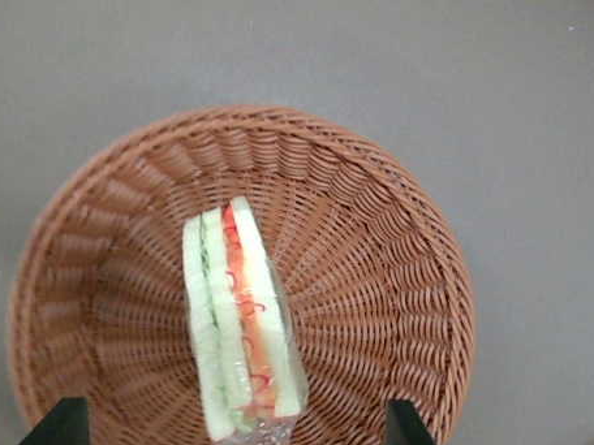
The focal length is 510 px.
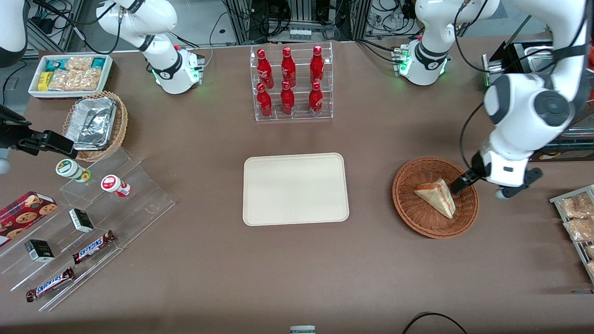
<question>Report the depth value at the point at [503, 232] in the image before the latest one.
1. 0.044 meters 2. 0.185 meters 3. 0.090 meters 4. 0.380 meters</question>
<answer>4.</answer>
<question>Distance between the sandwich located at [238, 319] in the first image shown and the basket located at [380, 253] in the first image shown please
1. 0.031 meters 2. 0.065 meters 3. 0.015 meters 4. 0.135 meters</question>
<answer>4.</answer>
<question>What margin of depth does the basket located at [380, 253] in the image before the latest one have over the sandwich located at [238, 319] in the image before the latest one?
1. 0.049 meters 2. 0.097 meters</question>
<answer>2.</answer>
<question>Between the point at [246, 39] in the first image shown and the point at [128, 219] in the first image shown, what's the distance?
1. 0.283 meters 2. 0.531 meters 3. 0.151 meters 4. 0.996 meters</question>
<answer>3.</answer>
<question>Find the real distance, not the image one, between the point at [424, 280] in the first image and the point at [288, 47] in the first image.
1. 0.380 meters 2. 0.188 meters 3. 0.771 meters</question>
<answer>2.</answer>
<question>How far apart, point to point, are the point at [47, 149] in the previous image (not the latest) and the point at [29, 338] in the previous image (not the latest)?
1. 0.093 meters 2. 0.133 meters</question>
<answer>2.</answer>
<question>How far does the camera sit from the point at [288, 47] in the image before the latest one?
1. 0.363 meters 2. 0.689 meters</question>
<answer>1.</answer>
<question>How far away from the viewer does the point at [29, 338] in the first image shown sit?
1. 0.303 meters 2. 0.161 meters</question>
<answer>1.</answer>
